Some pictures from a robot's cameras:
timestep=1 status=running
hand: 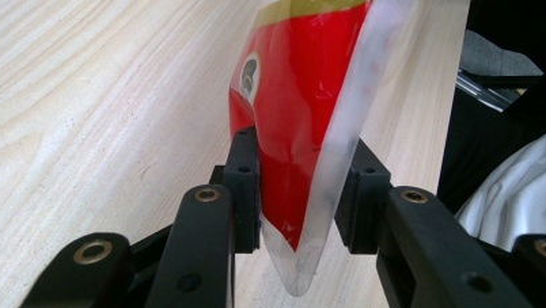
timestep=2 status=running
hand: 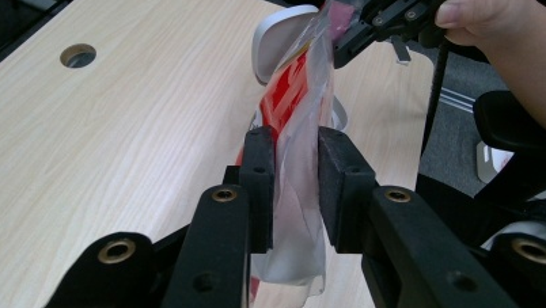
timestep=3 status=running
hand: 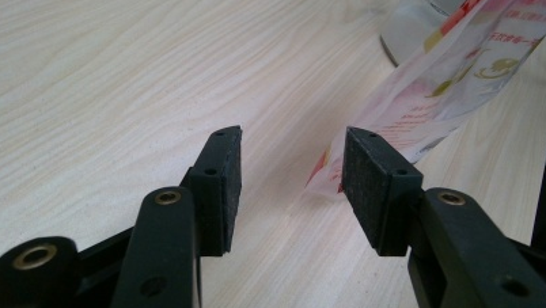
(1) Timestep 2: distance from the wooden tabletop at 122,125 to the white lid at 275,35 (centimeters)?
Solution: Approx. 24.6 centimeters
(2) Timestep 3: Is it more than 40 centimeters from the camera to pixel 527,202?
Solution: No
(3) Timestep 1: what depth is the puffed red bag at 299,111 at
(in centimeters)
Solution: Approx. 7.5 centimeters
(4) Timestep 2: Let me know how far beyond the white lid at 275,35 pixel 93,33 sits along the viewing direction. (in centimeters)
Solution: Approx. 19.4 centimeters
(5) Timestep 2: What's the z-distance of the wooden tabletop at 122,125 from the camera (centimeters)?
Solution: Approx. 38.9 centimeters
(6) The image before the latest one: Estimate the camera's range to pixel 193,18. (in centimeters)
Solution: Approx. 49.4 centimeters
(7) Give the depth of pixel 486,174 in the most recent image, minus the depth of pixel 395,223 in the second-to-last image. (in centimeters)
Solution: 19.3 centimeters
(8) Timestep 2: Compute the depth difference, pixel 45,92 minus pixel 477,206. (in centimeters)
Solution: Approx. -6.1 centimeters
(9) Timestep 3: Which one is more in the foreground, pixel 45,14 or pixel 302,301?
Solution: Pixel 302,301
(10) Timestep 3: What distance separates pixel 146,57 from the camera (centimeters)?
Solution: Approx. 23.4 centimeters
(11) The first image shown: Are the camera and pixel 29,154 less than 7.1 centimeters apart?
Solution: No
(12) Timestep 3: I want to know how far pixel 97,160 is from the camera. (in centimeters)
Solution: Approx. 18.5 centimeters
